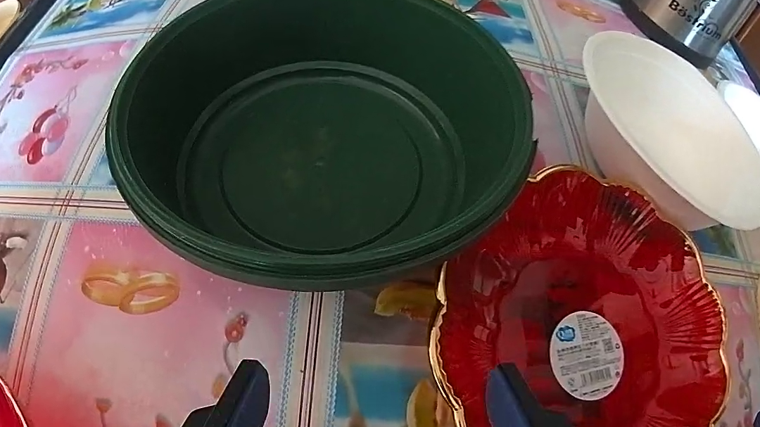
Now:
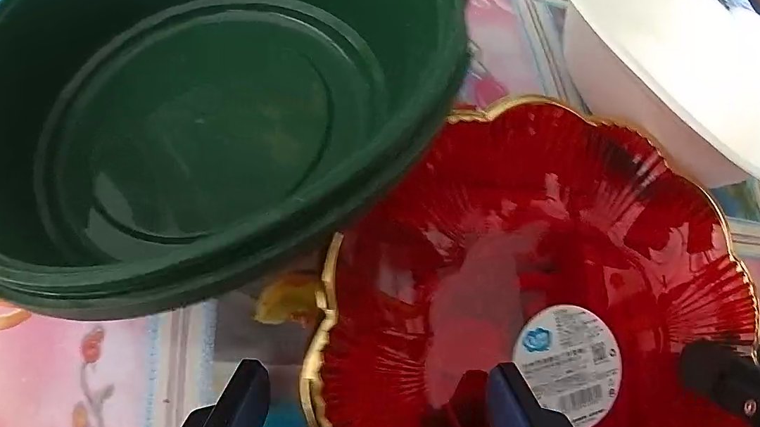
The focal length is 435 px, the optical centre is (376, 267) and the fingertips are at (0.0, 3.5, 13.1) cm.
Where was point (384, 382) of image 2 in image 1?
[474, 357]
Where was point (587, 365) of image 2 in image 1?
[600, 353]
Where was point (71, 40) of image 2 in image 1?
[205, 78]
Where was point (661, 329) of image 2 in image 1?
[652, 331]
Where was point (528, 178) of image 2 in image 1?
[562, 222]
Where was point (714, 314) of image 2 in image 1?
[691, 322]
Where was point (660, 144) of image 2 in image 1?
[652, 199]
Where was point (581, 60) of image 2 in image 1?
[596, 133]
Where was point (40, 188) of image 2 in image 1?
[182, 195]
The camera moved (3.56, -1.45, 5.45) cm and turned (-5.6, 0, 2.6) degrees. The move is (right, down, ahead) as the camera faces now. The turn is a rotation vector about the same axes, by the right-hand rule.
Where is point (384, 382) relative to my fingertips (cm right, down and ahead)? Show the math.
Match in image 1: (474, 357)
Lens distortion: small
Without the rotation = (474, 357) rotated by (5.6, 0, -2.6) degrees = (476, 309)
Disparity in x = 476 - 384 = 92 px
Pixels from centre = 476 - 376 = 100 px
Depth = (focal length * move right - pixels from centre * move ahead) / disparity = (435 * 3.56 - 100 * 5.45) / 92 = (1548.6 - 545) / 92 = 1003.6 / 92 = 10.9 cm
Right of the camera = (x - centre x) * depth / focal length = (384 - 376) * 10.9 / 435 = 0.2 cm
Down from the camera = (y - centre y) * depth / focal length = (382 - 267) * 10.9 / 435 = 2.9 cm
From the fingertips = (right, down, depth) - fingertips = (0.2, 2.9, 10.9) - (0.0, 3.5, 13.1) = (0.2, -0.6, -2.2) cm
Between the fingers? maybe
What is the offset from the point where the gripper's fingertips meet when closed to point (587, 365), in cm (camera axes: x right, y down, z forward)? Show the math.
Match in image 1: (600, 353)
Lens distortion: significant, but it mostly cancels in the depth
Without the rotation = (600, 353) rotated by (5.6, 0, -2.6) degrees = (600, 299)
Disparity in y = 299 - 365 = -66 px
Pixels from centre = 299 - 267 = 32 px
Depth = (focal length * move down - pixels from centre * move ahead) / disparity = (435 * (-1.45) - 32 * 5.45) / (-66) = (-630.75 - 174.4) / (-66) = -805.15 / (-66) = 12.2 cm
Right of the camera ≈ 6.6 cm
Down from the camera ≈ 3.1 cm
From the fingertips = (right, down, depth) - fingertips = (6.6, 3.1, 12.2) - (0.0, 3.5, 13.1) = (6.6, -0.4, -0.9) cm
Between the fingers? no
